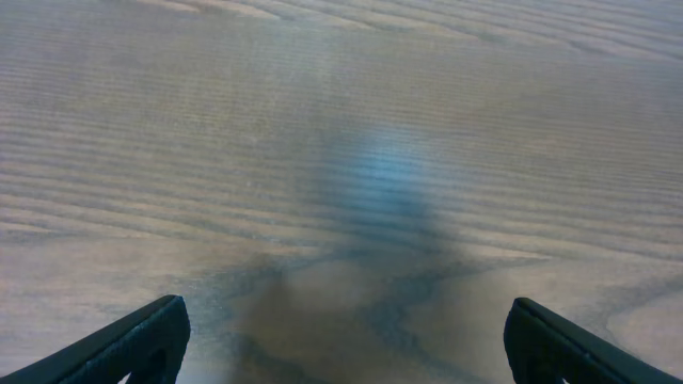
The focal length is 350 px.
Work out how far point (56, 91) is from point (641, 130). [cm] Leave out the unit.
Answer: 39.5
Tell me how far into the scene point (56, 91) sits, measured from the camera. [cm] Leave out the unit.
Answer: 21.1
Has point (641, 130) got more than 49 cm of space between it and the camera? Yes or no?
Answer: no
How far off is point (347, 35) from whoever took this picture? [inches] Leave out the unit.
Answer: 10.3
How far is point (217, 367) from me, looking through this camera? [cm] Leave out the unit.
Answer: 15.3
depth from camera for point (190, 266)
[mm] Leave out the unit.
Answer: 171
